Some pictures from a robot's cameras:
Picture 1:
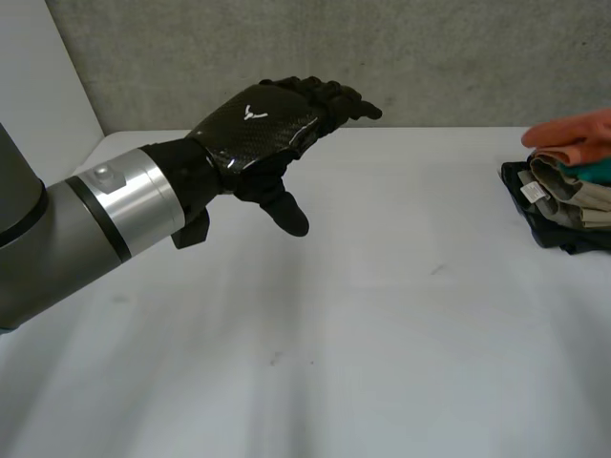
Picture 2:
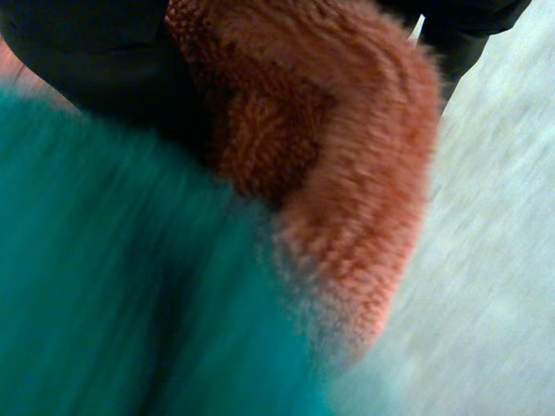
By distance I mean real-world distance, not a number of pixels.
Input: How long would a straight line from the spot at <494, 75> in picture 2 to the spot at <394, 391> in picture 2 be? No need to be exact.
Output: 48 centimetres.
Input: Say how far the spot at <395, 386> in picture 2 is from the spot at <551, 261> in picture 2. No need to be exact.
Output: 28 centimetres.
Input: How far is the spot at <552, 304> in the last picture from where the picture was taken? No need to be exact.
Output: 47 centimetres.
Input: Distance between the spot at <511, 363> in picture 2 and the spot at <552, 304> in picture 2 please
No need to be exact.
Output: 10 centimetres.
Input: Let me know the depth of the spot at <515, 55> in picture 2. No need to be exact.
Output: 50 centimetres.
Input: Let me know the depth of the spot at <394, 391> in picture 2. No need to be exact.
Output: 48 centimetres.
